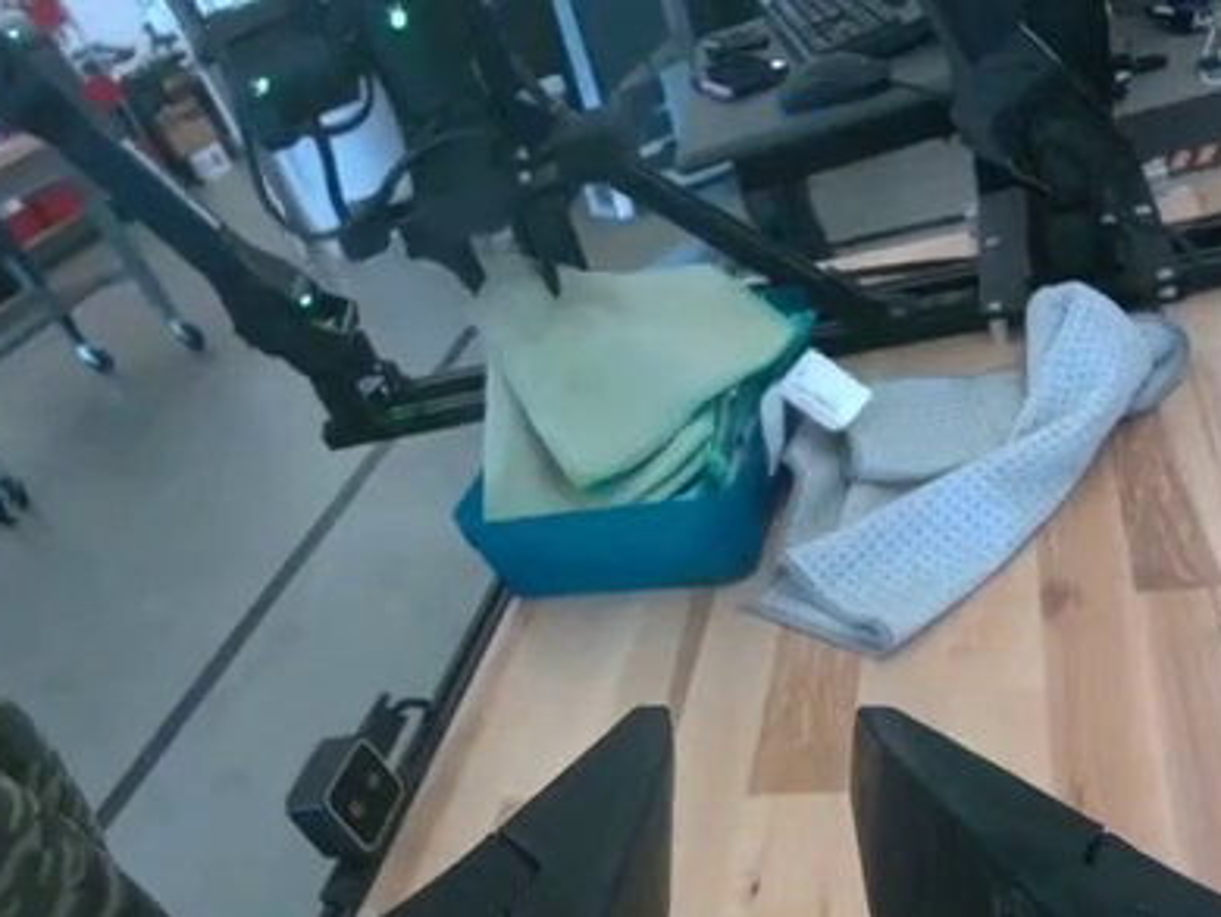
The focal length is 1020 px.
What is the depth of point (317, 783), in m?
0.485
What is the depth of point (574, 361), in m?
0.646
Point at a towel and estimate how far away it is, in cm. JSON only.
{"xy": [928, 489], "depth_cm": 54.4}
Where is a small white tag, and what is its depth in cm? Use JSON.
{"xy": [818, 386], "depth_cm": 61.4}
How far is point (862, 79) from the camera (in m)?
1.045
